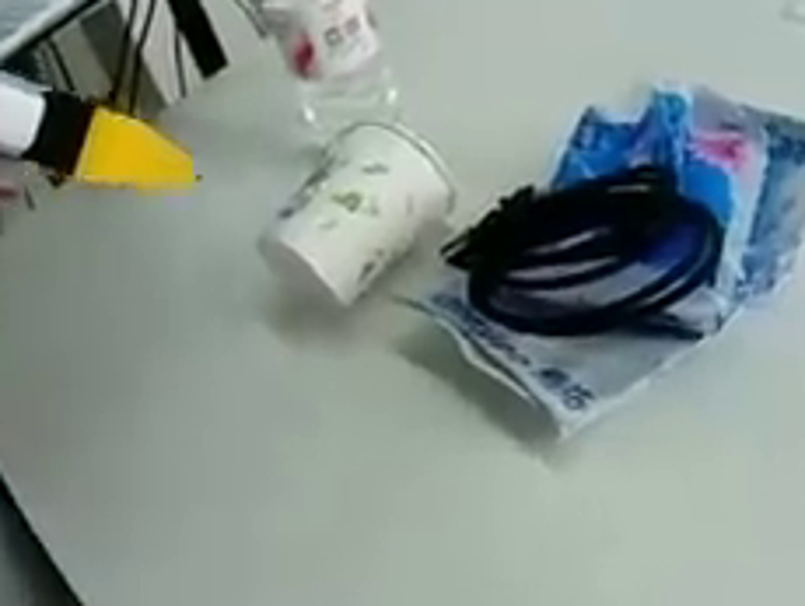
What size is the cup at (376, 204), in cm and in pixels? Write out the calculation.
Real size ~ 9.2 cm
Opposite edges: (308, 293), (425, 140)
Size in pixels = sqrt((425 - 308)**2 + (293 - 140)**2) = 193 px
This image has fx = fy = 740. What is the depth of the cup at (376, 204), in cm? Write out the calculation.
Distance = focal length * real size / size in pixels = 740 * 9.2 / 193 = 35.3 cm
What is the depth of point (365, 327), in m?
0.35
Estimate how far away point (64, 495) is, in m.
0.32
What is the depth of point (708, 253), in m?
0.28
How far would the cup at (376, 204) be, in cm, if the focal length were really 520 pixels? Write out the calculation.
Distance = focal length * real size / size in pixels = 520 * 9.2 / 193 = 24.8 cm
